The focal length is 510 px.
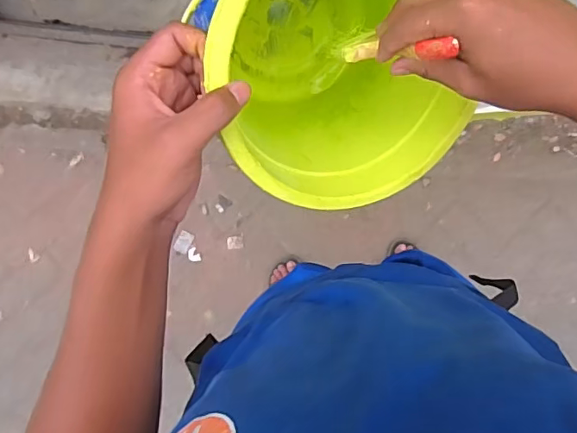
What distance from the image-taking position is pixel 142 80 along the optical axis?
33.1 cm

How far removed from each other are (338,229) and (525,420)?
132.8 cm

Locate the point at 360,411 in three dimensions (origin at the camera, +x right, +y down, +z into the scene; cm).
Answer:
(3.7, 9.5, 25.0)

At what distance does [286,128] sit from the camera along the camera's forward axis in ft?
1.657

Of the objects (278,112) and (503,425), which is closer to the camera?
(503,425)

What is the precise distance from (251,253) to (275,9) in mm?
1123

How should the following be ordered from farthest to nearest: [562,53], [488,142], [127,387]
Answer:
[488,142]
[127,387]
[562,53]

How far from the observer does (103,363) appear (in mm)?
387

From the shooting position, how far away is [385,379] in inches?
10.62

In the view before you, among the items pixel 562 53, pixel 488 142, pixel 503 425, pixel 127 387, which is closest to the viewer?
pixel 503 425

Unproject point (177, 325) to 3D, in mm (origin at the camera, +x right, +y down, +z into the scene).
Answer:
(-310, 318, 1579)

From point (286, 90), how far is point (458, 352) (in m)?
0.359

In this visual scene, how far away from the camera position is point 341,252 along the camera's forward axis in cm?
155.3

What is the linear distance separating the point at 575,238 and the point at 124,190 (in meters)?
1.554

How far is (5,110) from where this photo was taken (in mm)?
1625

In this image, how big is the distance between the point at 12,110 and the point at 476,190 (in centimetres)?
141.2

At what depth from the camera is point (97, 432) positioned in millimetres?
392

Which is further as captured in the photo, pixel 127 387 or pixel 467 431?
pixel 127 387

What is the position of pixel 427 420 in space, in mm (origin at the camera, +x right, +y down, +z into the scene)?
(66, 94, 234)

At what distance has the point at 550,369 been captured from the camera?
0.269m

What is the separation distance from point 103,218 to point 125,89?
0.085 m

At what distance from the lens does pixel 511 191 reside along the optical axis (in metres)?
1.514

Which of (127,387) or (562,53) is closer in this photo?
(562,53)
